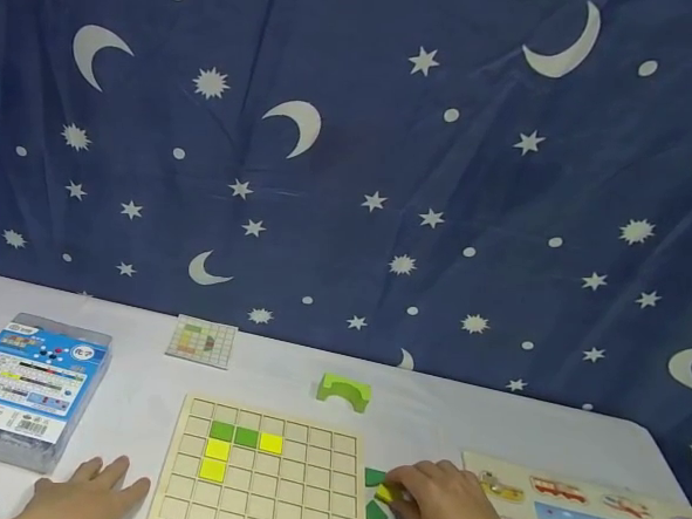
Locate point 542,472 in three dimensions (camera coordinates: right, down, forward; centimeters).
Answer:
(23.4, 29.2, 75.7)

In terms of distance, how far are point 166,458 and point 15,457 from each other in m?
0.160

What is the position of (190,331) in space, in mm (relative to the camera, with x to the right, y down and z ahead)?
(-214, 111, 761)

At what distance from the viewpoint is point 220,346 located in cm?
75.7

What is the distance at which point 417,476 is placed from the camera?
59.3 cm

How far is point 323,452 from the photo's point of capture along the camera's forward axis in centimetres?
65.5

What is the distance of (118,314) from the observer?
73.3cm

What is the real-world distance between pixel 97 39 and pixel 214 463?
49.6 centimetres

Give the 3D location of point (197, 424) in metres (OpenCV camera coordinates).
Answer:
(-0.167, 0.214, 0.621)

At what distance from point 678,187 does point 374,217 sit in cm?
29.9

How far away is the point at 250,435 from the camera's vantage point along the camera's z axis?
633 mm

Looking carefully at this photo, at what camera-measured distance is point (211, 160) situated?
61.2 cm

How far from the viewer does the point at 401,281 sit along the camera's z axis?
76.0cm

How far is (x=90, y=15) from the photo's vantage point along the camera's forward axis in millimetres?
504

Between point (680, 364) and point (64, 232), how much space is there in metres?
0.812

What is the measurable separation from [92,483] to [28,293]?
15.02 inches

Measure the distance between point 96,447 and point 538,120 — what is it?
23.11 inches

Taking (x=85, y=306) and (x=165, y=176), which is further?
(x=85, y=306)

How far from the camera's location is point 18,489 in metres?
0.477
